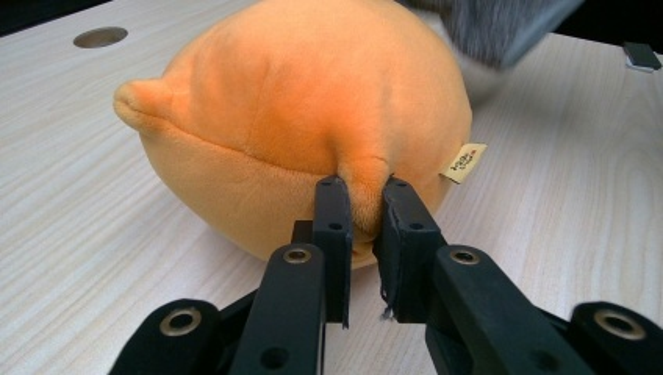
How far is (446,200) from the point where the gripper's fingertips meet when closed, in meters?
0.10

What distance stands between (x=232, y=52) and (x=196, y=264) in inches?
4.10

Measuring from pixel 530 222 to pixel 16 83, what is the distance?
1.292 feet

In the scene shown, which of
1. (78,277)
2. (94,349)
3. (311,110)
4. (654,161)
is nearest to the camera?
(311,110)

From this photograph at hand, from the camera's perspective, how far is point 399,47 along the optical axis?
117 mm

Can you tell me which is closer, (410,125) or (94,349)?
(410,125)

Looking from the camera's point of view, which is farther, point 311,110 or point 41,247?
point 41,247

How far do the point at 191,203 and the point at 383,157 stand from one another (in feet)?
0.23

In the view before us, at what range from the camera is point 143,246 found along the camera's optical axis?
17.1 centimetres

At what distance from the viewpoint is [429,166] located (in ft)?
0.36

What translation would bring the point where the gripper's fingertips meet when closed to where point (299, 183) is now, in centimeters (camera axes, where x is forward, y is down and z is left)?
(-1.4, -0.9, 1.9)

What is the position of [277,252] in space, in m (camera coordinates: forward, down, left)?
(0.070, 0.013, 0.011)

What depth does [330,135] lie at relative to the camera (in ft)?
0.31

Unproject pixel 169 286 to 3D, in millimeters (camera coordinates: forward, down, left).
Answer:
(156, 46, 75)

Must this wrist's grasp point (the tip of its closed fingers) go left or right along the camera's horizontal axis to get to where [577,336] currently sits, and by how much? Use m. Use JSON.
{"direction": "right", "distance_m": 0.032}

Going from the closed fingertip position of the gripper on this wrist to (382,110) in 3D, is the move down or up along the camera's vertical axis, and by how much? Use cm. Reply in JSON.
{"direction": "up", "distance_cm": 2.9}

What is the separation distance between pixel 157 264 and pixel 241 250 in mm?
40

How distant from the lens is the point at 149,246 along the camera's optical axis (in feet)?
0.56

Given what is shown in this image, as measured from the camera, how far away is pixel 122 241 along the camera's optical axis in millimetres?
172

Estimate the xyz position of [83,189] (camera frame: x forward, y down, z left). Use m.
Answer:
(0.197, 0.001, 0.145)

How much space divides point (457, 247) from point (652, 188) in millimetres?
204

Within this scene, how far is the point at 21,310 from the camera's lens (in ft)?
0.49

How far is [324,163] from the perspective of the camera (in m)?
0.10

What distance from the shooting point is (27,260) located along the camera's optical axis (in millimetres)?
165

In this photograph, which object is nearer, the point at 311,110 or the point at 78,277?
the point at 311,110

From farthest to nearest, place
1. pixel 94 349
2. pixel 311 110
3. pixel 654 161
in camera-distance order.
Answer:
pixel 654 161, pixel 94 349, pixel 311 110
